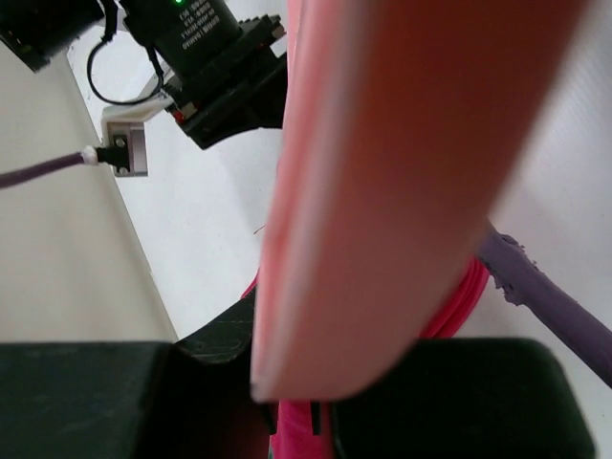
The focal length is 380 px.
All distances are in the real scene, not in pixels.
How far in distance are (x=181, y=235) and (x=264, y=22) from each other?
1.403 ft

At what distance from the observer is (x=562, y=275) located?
0.288m

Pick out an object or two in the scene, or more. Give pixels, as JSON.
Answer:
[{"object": "hanger", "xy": [402, 172]}]

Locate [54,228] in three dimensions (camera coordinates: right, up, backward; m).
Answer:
(-0.437, 0.012, -0.636)

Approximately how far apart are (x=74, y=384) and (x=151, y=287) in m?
0.729

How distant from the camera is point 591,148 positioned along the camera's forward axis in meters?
0.263

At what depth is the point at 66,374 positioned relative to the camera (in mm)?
32

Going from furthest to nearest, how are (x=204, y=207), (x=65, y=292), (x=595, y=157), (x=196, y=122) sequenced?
(x=65, y=292)
(x=204, y=207)
(x=595, y=157)
(x=196, y=122)

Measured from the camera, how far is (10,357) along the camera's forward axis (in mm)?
33

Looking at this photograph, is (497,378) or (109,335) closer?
(497,378)

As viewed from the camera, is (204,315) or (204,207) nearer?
(204,207)

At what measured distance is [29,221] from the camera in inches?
24.16

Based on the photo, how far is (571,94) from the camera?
26.4 cm

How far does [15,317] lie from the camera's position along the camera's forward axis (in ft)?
1.807

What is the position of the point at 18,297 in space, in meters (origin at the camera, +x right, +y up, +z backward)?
(-0.441, -0.096, -0.563)

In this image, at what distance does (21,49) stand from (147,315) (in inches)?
22.41

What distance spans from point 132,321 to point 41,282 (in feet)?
0.509

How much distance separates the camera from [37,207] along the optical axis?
630 millimetres
